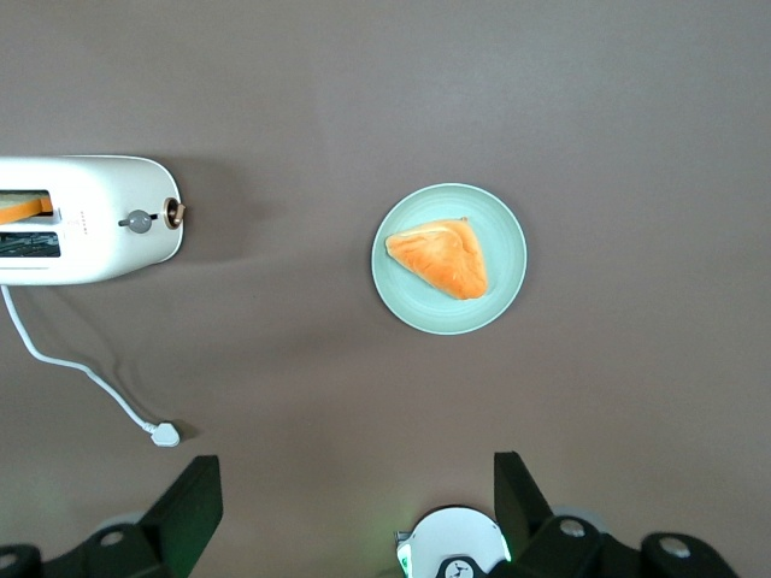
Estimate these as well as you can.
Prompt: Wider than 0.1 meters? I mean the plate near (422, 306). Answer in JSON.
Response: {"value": true}

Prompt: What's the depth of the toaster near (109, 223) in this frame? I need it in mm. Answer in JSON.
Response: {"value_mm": 461}

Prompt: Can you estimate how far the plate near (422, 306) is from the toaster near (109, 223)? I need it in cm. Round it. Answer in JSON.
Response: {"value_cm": 37}

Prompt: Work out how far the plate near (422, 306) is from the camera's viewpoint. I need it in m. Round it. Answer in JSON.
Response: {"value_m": 0.62}

